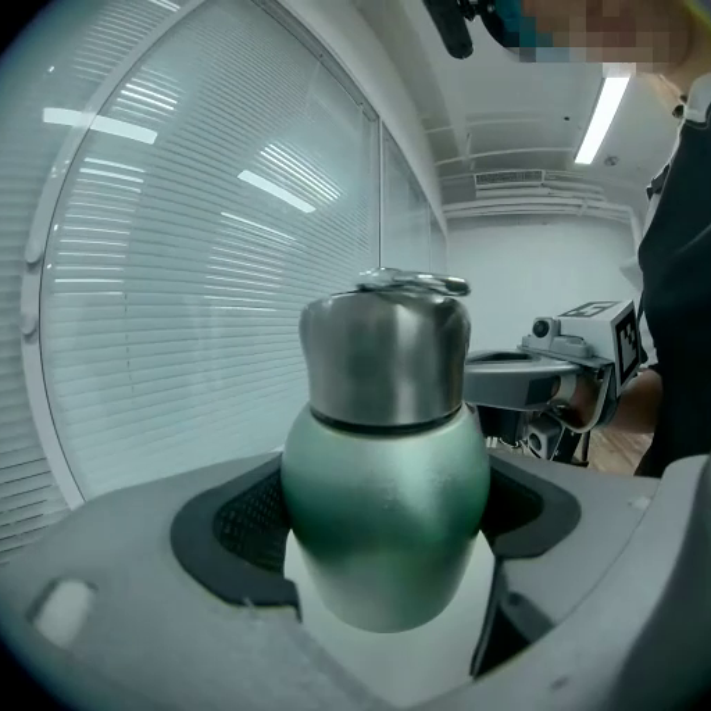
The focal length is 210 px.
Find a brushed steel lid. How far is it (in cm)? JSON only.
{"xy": [386, 354], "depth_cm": 6.8}
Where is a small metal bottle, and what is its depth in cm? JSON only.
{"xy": [383, 488], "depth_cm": 6.6}
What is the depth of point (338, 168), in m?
0.663
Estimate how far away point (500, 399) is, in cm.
12.8
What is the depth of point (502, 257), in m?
2.678
